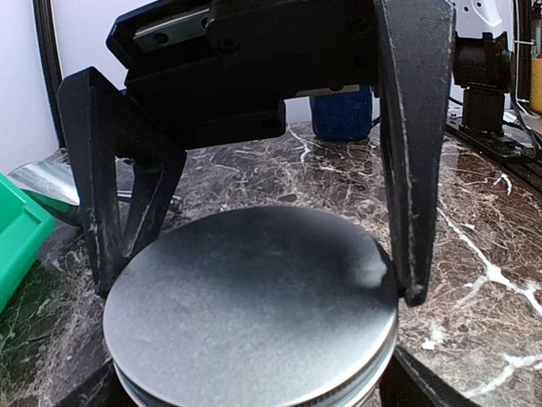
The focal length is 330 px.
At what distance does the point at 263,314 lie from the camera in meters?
0.07

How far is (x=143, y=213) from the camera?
0.12 m

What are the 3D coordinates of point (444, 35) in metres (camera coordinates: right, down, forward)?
(0.043, -0.040, 0.064)

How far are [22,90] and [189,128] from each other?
60.6 centimetres

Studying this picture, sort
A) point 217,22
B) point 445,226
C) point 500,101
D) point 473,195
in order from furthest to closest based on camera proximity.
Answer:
1. point 500,101
2. point 473,195
3. point 445,226
4. point 217,22

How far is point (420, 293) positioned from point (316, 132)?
398mm

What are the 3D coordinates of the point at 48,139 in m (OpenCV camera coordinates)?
(-0.475, -0.136, 0.577)

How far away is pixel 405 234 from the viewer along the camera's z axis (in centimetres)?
7.0

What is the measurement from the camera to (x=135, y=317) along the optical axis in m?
0.07

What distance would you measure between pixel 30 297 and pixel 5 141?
455 millimetres

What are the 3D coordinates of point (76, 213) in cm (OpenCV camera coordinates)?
(-16.3, 0.9, 24.2)

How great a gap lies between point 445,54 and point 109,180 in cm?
10.5

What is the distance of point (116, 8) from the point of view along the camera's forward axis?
1.722 ft

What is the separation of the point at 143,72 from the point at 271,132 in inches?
2.26

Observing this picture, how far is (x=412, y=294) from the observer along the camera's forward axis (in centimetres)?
6.9

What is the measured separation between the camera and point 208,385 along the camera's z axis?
0.06 metres

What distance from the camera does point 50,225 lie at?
8.41 inches

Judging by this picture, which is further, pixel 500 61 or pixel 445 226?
pixel 500 61

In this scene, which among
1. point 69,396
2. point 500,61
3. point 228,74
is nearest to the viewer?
point 69,396

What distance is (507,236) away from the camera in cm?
19.9

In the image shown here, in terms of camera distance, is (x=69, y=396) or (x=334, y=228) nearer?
(x=69, y=396)

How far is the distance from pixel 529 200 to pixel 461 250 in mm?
125

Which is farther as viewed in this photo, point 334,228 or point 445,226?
point 445,226
